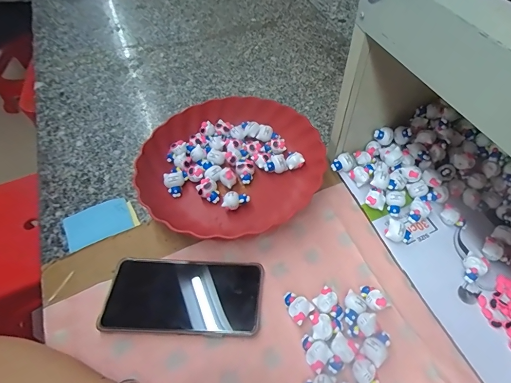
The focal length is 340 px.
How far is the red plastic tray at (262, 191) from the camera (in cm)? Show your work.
Opposite edges: (133, 163), (328, 162)
Actual span ≈ 28.0 cm
Span in the image = sqrt((328 - 133)^2 + (163 - 162)^2) = 195 px
Depth = focal length * actual span / span in the image = 340 * 28.0 / 195 = 48.8 cm
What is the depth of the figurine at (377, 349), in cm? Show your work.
Opposite edges: (388, 335), (366, 357)
Actual span ≈ 3.3 cm
Span in the image = sqrt((388 - 366)^2 + (357 - 335)^2) = 31 px
Depth = focal length * actual span / span in the image = 340 * 3.3 / 31 = 36.2 cm
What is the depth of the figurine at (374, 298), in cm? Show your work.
Opposite edges: (366, 285), (382, 310)
Actual span ≈ 3.3 cm
Span in the image = sqrt((382 - 366)^2 + (310 - 285)^2) = 30 px
Depth = focal length * actual span / span in the image = 340 * 3.3 / 30 = 37.4 cm
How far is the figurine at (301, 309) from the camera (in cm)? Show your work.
Opposite edges: (284, 295), (308, 316)
Actual span ≈ 3.6 cm
Span in the image = sqrt((308 - 284)^2 + (316 - 295)^2) = 32 px
Depth = focal length * actual span / span in the image = 340 * 3.6 / 32 = 38.2 cm
